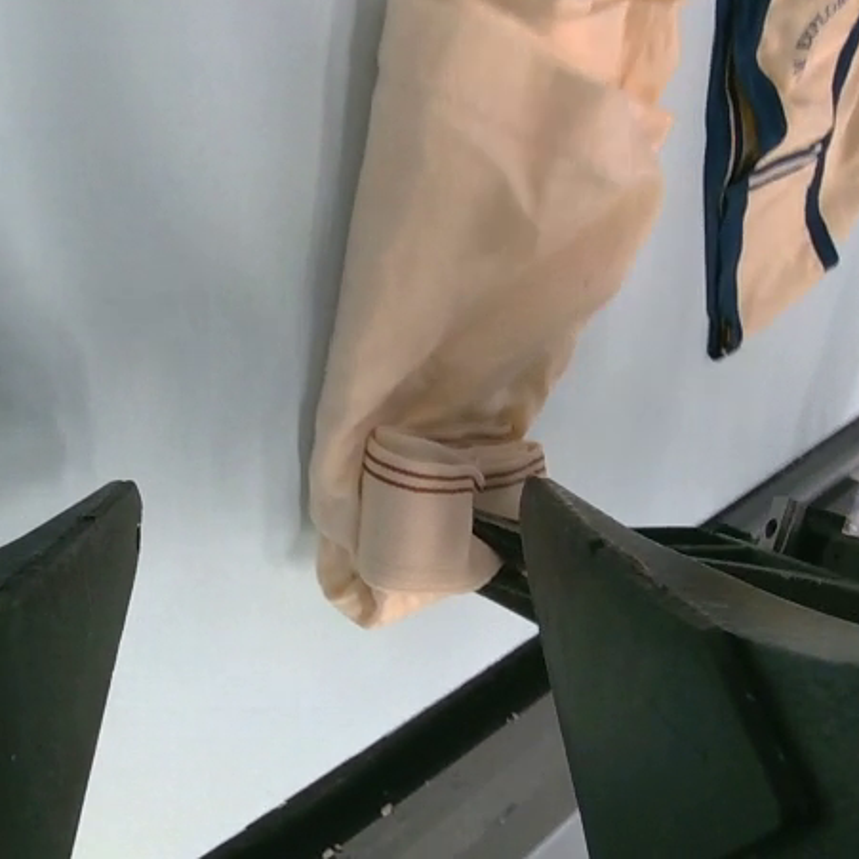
Distance of the pale peach underwear at (484, 269) from the gripper fingertips?
0.078m

